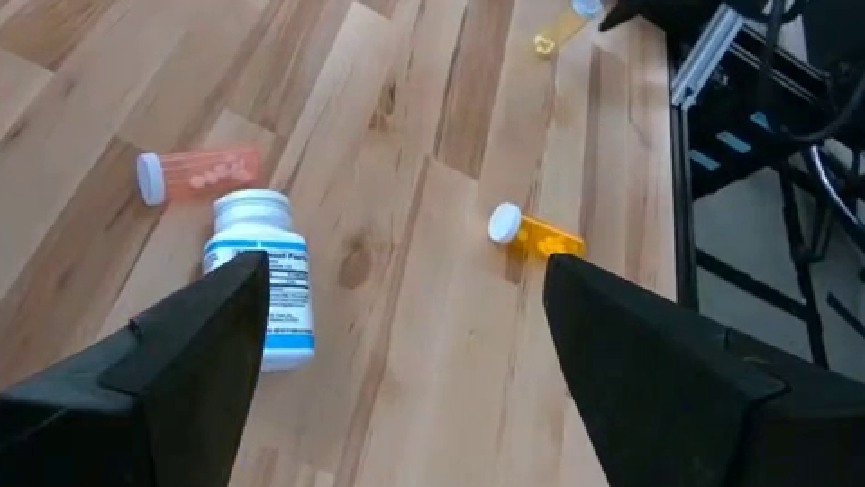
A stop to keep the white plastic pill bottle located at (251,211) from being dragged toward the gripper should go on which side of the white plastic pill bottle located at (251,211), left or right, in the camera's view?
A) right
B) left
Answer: A)
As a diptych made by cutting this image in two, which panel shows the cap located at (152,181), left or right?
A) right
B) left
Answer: B)
